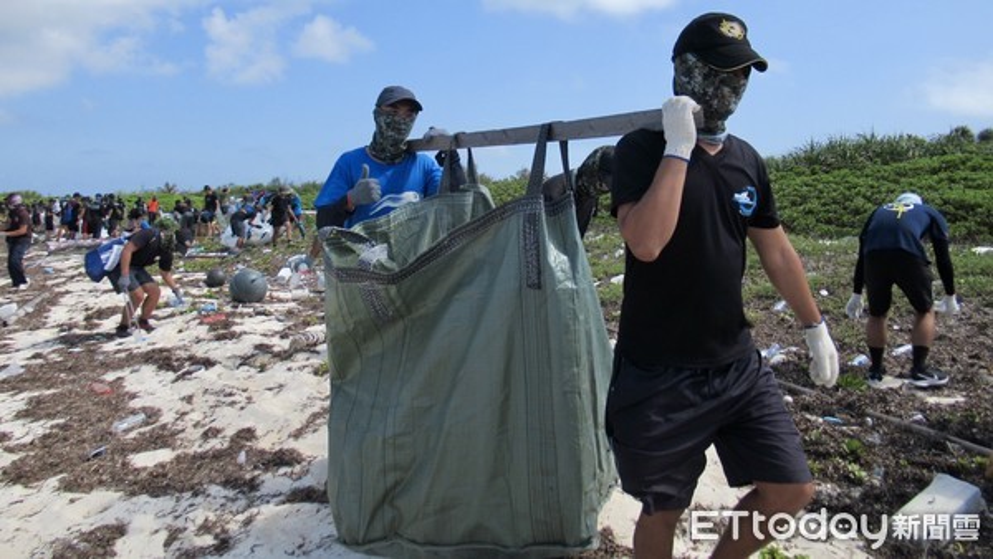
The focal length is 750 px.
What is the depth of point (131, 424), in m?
5.293
